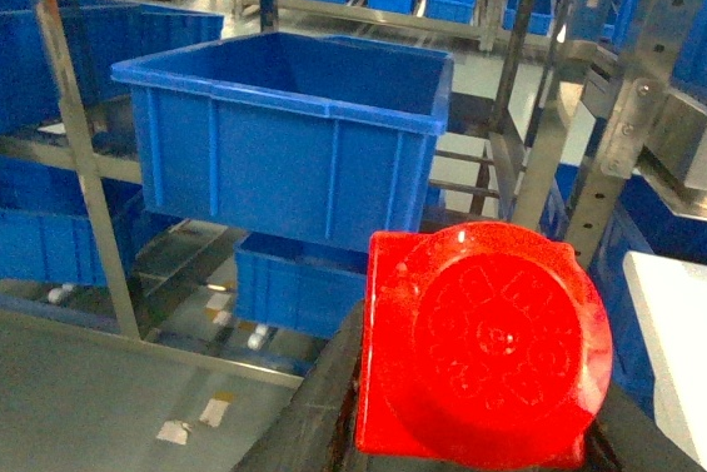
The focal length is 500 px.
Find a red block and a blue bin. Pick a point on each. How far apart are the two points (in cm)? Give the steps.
Red block: at (488, 344), depth ≈ 6.4 cm
Blue bin: at (283, 135), depth ≈ 52.1 cm
Offset in the image plane ≈ 16.2 cm
Depth offset = 52.1 - 6.4 = 45.7 cm
Distance = sqrt(offset in the image plane^2 + depth offset^2) = sqrt(16.2^2 + 45.7^2) = 48.5 cm
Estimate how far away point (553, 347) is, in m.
0.06
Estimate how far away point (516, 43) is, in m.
1.26
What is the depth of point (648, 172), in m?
0.62
